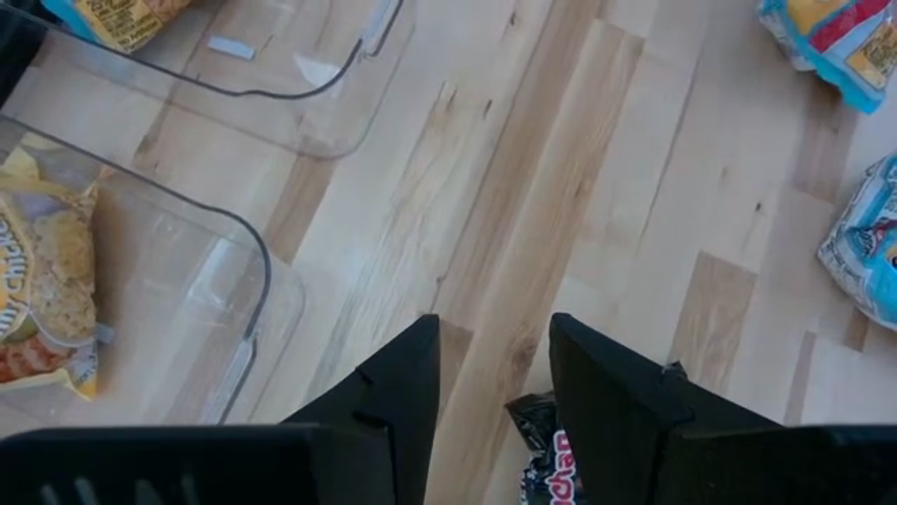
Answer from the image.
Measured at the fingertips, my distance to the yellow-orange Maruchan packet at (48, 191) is 301 millimetres.
